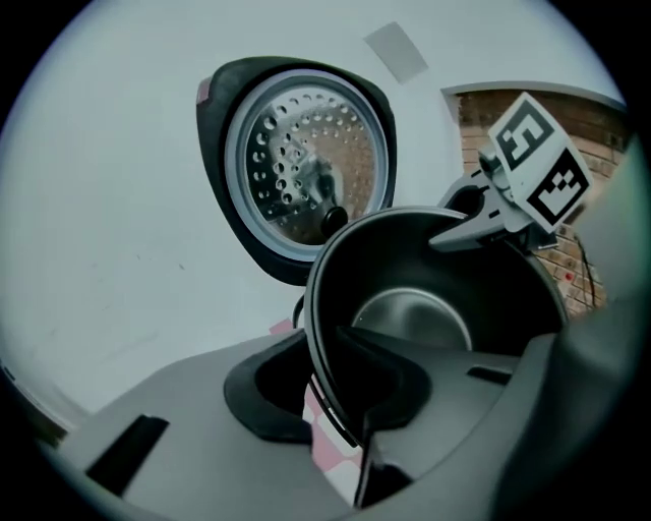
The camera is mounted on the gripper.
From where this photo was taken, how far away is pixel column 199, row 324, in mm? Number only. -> 286
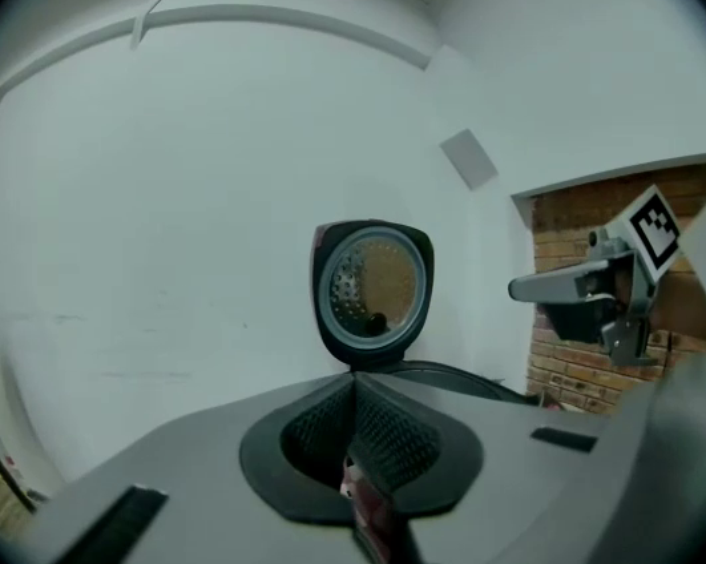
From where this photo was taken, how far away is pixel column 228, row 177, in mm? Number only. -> 414
